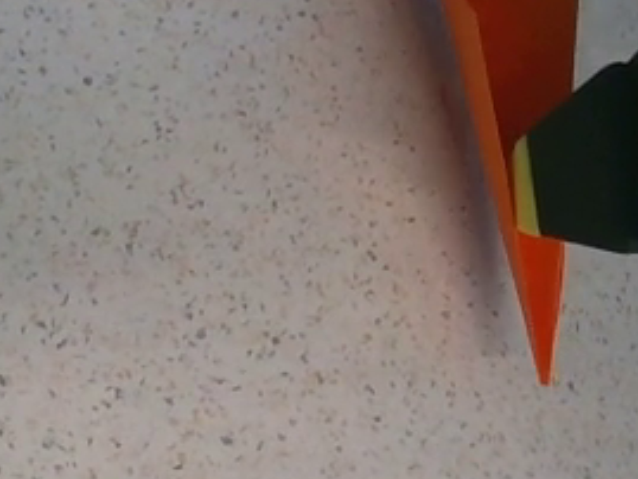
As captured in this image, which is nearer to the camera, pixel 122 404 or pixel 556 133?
pixel 122 404

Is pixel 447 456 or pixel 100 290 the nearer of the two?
pixel 100 290

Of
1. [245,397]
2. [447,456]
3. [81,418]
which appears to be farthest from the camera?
[447,456]

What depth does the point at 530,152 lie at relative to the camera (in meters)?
0.329

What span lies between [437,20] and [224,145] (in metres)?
0.140

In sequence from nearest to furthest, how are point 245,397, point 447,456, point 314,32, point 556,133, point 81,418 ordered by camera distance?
point 81,418, point 245,397, point 556,133, point 447,456, point 314,32

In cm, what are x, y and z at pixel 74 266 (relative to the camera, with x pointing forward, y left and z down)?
(27.6, 7.4, 0.8)

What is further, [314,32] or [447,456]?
[314,32]

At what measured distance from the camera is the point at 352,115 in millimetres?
370

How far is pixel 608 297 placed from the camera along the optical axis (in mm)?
433

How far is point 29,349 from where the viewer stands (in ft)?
0.848

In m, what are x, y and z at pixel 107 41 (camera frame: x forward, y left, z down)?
(0.311, 0.071, -0.066)

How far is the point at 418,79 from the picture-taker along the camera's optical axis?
40.1 cm

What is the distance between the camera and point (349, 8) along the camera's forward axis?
389 millimetres

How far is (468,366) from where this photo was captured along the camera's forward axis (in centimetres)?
36.6

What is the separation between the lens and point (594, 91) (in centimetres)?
31.1

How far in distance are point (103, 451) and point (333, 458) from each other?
8.5 cm

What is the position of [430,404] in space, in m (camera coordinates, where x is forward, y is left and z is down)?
(0.347, -0.041, 0.062)

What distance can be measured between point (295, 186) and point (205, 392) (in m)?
0.089

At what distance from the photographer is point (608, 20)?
0.506 meters

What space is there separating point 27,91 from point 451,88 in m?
0.194

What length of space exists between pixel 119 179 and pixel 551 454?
8.12 inches

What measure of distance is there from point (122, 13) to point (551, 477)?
0.791 ft
